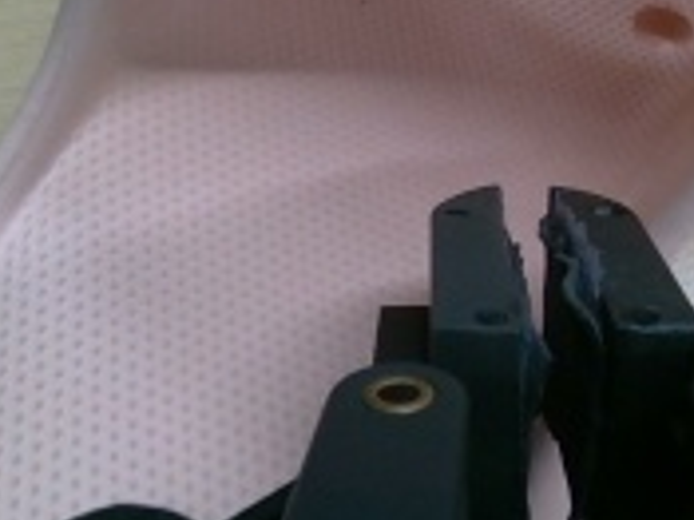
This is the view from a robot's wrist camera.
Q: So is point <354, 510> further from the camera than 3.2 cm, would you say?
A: yep
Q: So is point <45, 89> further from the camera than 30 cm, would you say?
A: nope
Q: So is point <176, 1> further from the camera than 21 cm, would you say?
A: nope
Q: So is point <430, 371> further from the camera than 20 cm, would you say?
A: nope
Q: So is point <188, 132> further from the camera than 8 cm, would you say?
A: yep
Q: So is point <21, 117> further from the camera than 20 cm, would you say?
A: nope
